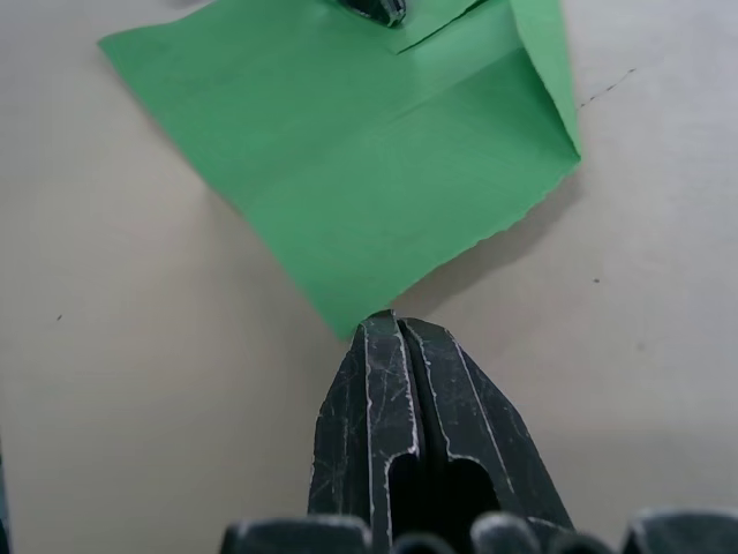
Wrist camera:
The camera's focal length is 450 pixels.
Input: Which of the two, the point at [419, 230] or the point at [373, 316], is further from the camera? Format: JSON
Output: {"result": "point at [419, 230]"}
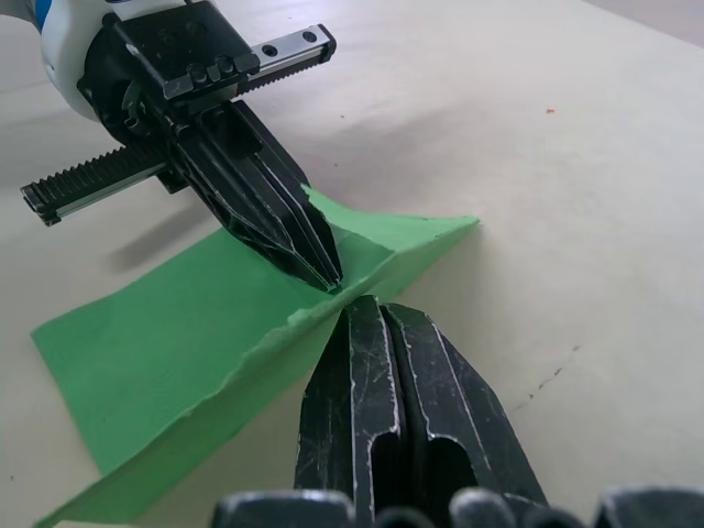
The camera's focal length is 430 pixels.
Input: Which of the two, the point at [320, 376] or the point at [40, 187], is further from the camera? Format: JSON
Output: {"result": "point at [40, 187]"}
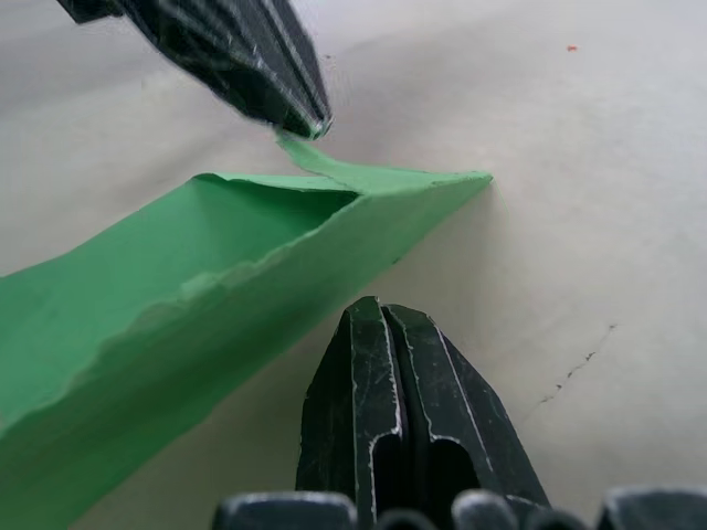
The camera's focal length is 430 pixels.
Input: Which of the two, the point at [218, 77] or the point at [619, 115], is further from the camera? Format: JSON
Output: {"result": "point at [619, 115]"}
